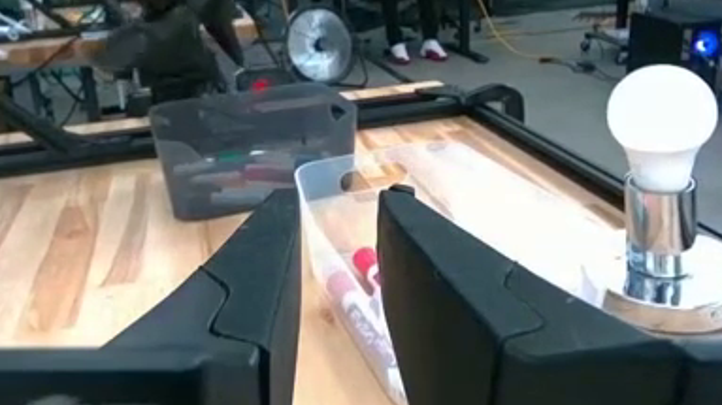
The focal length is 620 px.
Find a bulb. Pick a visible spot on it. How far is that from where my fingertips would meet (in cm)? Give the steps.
Where the fingertips would meet: at (351, 220), depth ~ 10.9 cm
Bulb: at (660, 102), depth ~ 35.8 cm
Forward = object depth - fingertip depth = 35.8 - 10.9 = 24.9 cm
Right of the fingertips ~ 20.6 cm
Down from the fingertips ~ -2.6 cm
Straight-line distance = sqrt(forward**2 + right**2 + down**2) = sqrt(24.9**2 + 20.6**2 + (-2.6)**2) = 32.4 cm
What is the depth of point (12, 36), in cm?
173.7
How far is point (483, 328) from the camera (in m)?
0.063
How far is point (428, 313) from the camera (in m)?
0.079
